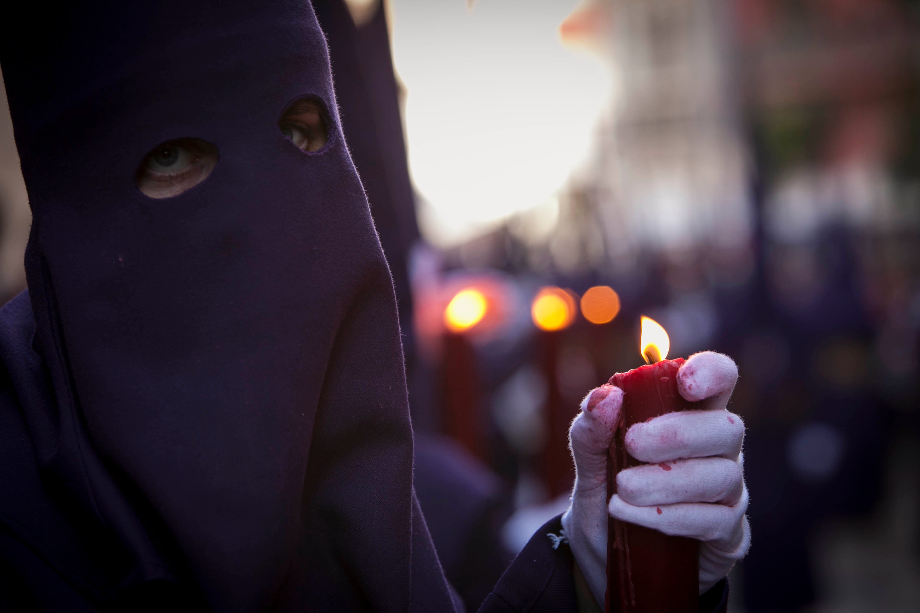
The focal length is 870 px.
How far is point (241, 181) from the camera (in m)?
0.461
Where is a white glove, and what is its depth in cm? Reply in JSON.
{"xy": [669, 476], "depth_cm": 41.9}
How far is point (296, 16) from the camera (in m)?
0.497
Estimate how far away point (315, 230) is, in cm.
47.5
